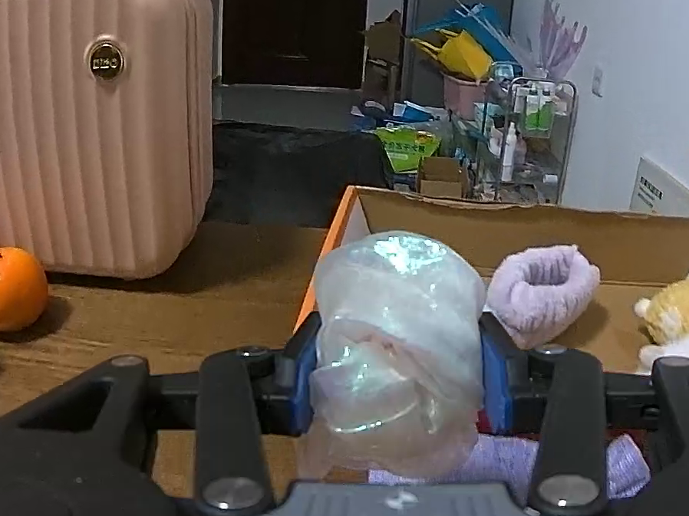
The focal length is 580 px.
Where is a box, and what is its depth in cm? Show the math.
Position in the image: (443, 176)
Edge pixels: (417, 175), (465, 179)
Apparent size = √((465 - 417)² + (179 - 175)²) = 48 px
Real size ≈ 18.7 cm
Distance from the camera = focal length × real size / apparent size = 580 × 18.7 / 48 = 226.0 cm
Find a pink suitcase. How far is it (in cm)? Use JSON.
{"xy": [42, 107], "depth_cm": 34.3}
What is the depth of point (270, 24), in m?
4.52
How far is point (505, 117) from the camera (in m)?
2.06
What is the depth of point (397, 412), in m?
0.11
